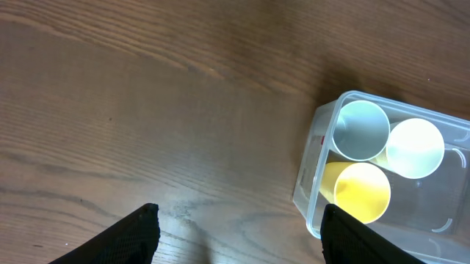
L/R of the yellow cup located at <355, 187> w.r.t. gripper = right
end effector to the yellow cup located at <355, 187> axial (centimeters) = 19.0
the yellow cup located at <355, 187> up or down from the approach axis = down
